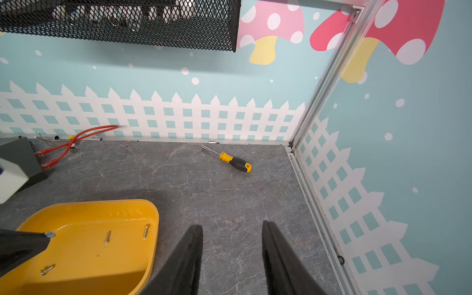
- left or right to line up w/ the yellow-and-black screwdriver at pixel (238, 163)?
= right
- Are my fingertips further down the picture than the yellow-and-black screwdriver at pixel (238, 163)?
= yes
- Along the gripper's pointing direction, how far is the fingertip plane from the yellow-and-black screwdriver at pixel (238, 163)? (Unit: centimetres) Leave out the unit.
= 38.3
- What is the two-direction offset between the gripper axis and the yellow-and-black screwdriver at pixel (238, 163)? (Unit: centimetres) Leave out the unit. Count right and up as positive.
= [1.5, -20.2]
